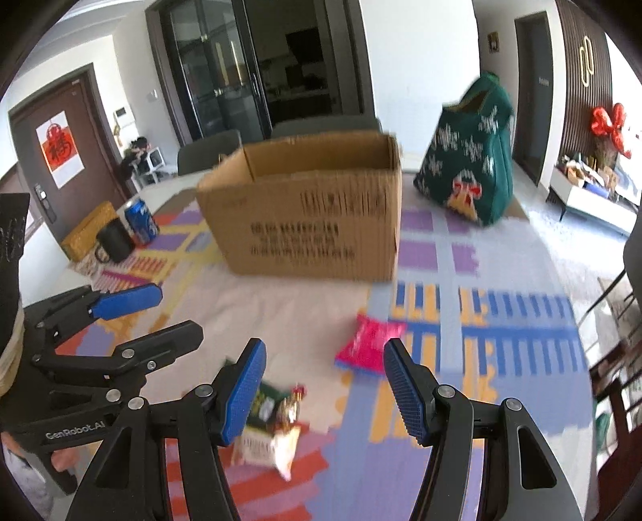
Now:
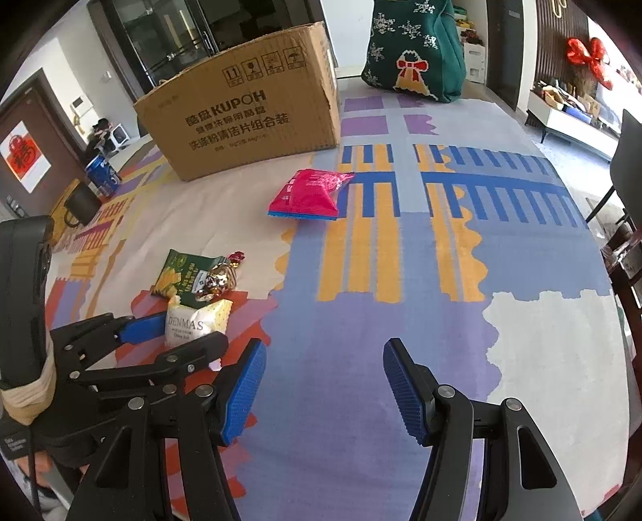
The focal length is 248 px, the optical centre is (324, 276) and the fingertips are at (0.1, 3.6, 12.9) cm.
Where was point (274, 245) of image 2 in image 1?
[335, 386]
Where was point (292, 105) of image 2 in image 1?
[362, 244]
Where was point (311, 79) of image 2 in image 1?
[386, 227]
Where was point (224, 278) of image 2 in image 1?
[293, 413]
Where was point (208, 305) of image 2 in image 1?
[282, 434]
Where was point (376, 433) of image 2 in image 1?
out of view
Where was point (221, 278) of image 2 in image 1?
[291, 413]
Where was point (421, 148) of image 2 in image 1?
[465, 293]
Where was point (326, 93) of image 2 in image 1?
[396, 240]
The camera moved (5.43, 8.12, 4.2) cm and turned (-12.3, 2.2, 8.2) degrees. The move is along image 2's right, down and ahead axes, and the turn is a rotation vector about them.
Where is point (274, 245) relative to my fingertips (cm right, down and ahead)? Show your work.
In image 1: (335, 386)
Lens distortion: too large to triangulate
Estimated depth ≈ 20.2 cm
Right of the camera = (x − centre x) × depth ÷ focal length = (274 − 324) × 20.2 ÷ 248 = -4.1 cm
Down from the camera = (y − centre y) × depth ÷ focal length = (245 − 276) × 20.2 ÷ 248 = -2.5 cm
Offset = (right, down, depth) − fingertips = (-4.1, -2.5, 20.2) − (0.1, 3.6, 12.9) = (-4.2, -6.1, 7.3) cm
Between the fingers? no
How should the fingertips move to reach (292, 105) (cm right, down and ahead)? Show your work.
In image 1: (362, 244)
Lens distortion: too large to triangulate
Estimated depth ≈ 20.7 cm
Right of the camera ≈ -3.3 cm
Down from the camera ≈ -17.4 cm
Offset = (right, down, depth) − fingertips = (-3.3, -17.4, 20.7) − (0.1, 3.6, 12.9) = (-3.4, -21.0, 7.8) cm
Between the fingers? no
